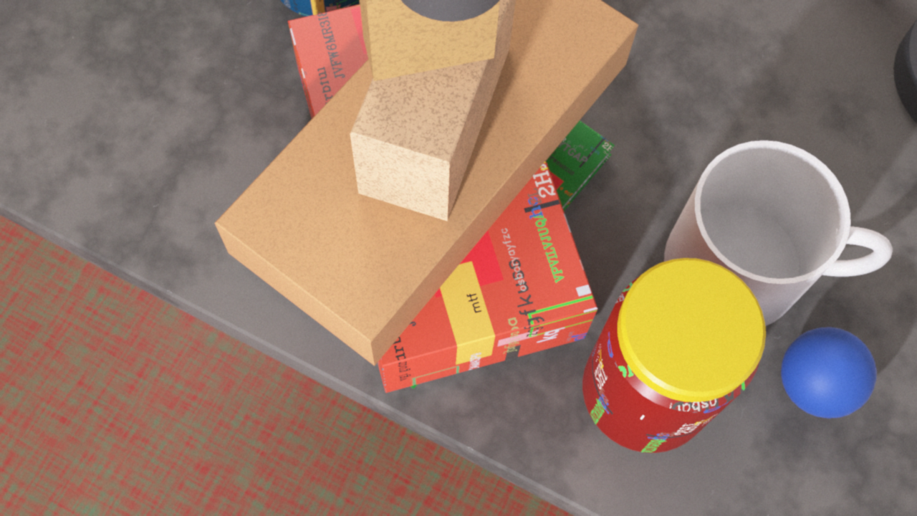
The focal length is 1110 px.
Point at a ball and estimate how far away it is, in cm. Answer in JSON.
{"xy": [828, 373], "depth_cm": 63.5}
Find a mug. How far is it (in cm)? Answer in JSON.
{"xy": [772, 223], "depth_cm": 71.9}
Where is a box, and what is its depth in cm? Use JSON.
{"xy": [395, 248], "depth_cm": 58.3}
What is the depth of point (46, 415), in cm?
154.5
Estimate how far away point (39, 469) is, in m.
1.52
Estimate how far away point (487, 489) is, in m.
1.52
